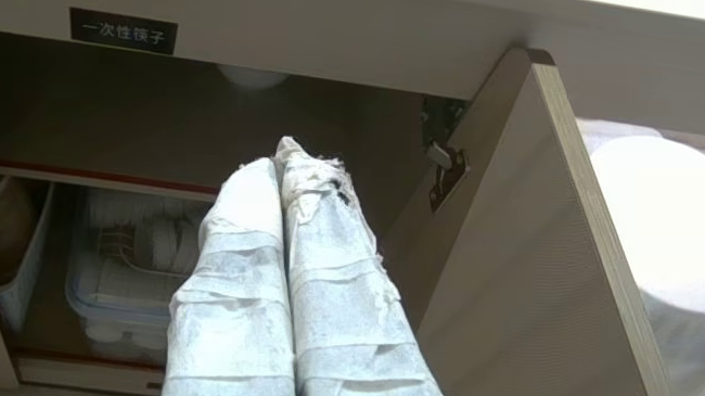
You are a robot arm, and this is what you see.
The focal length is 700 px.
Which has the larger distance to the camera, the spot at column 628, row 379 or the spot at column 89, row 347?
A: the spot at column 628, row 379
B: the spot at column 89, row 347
B
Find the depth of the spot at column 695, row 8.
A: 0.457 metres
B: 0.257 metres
A
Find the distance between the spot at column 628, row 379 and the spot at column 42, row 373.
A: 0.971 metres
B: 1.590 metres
A
